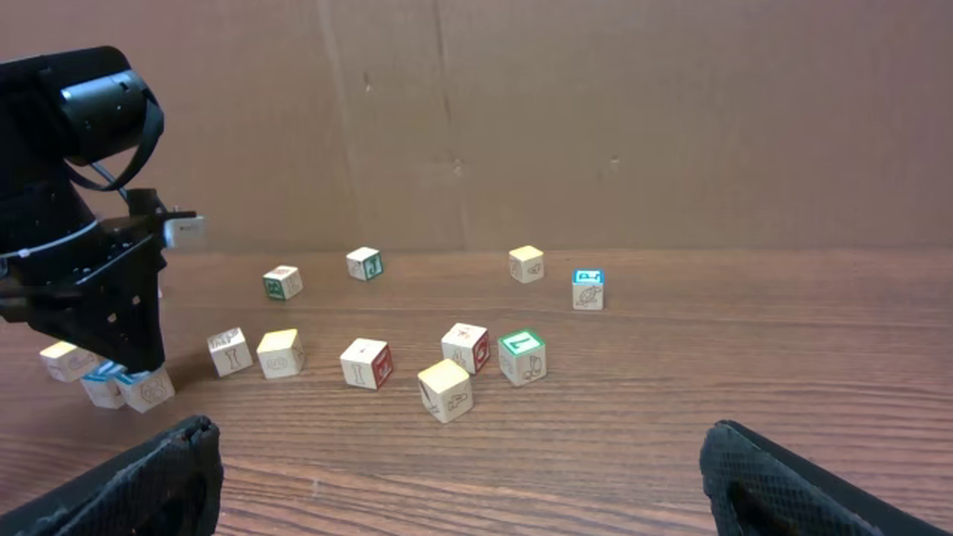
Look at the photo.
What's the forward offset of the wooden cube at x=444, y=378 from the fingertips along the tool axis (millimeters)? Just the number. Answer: 223
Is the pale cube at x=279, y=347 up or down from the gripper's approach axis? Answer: down
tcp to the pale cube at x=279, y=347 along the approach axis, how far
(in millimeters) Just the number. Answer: 285
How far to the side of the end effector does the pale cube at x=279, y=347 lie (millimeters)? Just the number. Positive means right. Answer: -173
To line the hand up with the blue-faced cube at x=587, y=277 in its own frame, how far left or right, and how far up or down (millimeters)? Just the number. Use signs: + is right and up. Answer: (112, -138)
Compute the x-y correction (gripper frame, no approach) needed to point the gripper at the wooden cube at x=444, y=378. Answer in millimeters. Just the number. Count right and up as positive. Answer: (-22, -156)
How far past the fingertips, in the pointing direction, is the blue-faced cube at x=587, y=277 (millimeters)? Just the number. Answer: 361
